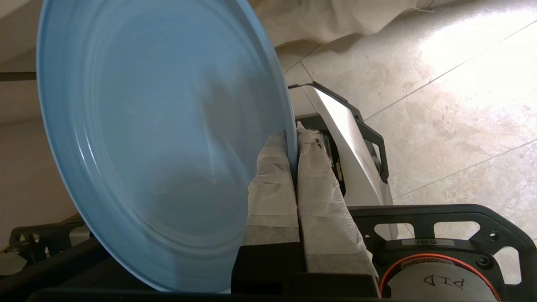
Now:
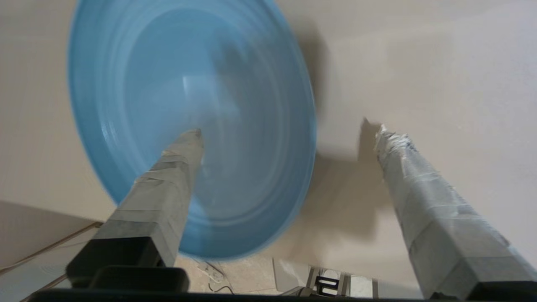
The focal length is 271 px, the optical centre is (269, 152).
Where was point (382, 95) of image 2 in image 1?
out of view
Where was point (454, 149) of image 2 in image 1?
out of view
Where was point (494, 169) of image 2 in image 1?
out of view
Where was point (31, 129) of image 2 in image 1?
out of view
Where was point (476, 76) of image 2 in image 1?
out of view
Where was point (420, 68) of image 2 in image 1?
out of view
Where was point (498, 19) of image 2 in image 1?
out of view
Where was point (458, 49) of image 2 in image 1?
out of view
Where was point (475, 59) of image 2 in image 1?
out of view
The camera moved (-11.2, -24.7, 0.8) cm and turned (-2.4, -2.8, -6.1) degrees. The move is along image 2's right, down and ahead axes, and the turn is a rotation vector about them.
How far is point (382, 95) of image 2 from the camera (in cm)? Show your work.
Match in image 1: out of view, so can't triangulate
Depth by eye: about 13.3 cm
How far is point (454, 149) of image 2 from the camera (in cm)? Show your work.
Match in image 1: out of view, so can't triangulate
Depth by eye: about 12.6 cm
